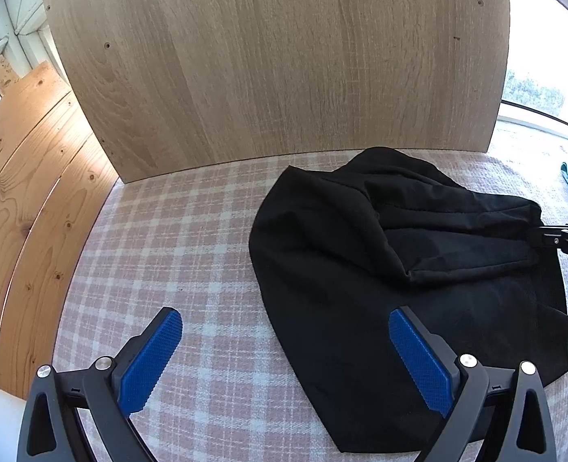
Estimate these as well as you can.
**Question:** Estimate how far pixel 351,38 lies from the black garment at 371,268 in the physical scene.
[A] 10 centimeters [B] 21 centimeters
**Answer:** [B]

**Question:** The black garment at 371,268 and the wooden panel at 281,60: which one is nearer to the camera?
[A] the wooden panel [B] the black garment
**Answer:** [B]

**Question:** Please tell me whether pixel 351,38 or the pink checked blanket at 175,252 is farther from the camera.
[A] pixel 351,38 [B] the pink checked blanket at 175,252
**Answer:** [B]

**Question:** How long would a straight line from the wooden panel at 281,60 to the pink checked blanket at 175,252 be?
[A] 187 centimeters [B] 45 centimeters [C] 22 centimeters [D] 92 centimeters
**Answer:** [C]

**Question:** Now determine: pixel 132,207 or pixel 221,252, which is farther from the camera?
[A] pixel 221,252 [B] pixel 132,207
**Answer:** [B]

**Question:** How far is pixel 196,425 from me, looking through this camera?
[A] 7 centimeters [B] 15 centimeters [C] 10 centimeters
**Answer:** [B]

